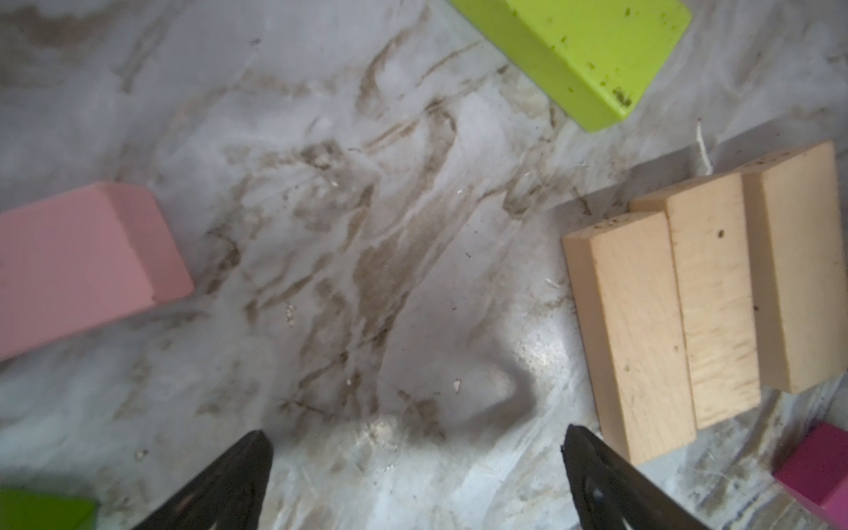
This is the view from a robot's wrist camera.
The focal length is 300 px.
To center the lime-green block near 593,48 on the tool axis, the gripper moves 46 mm to the right and 103 mm up.
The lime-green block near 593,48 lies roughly 117 mm from the fingertips.
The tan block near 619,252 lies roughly 83 mm from the fingertips.
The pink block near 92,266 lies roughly 97 mm from the fingertips.
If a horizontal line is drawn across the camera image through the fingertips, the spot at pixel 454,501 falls below it.
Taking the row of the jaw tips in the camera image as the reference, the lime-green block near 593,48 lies above it.
